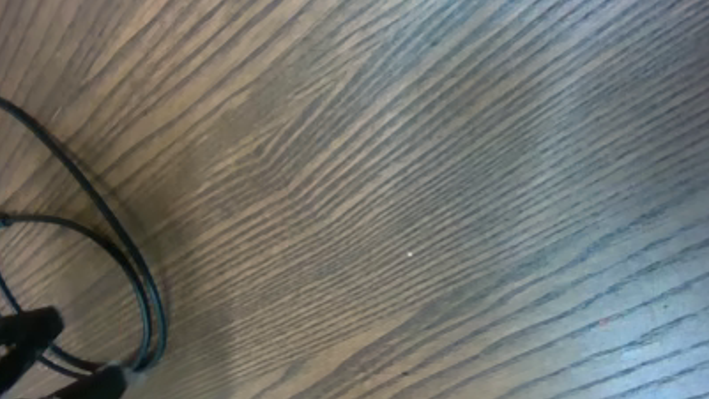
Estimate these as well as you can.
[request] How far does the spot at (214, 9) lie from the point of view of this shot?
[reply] roughly 21.8 cm
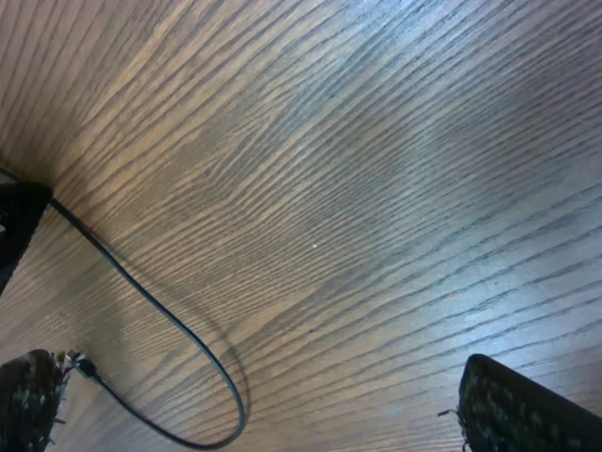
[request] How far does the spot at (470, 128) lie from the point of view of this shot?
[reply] roughly 17.7 cm
